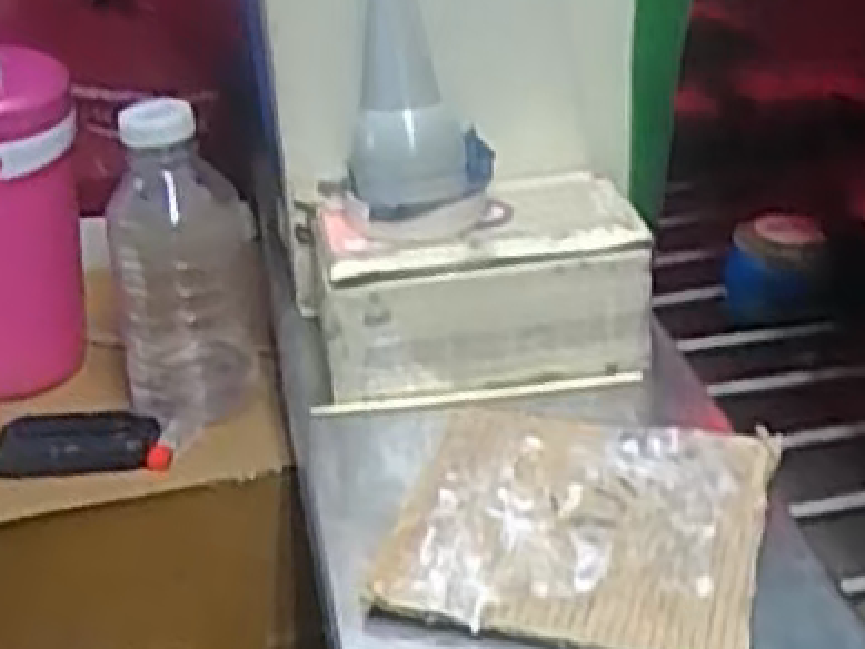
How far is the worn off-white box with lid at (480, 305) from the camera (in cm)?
85.0
